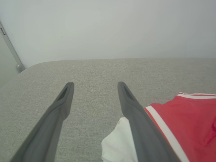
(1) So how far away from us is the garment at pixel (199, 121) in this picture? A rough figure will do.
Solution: 0.17 metres
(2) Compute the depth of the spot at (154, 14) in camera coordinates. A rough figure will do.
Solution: 0.48 metres
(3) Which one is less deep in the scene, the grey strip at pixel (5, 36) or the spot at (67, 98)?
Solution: The spot at (67, 98)
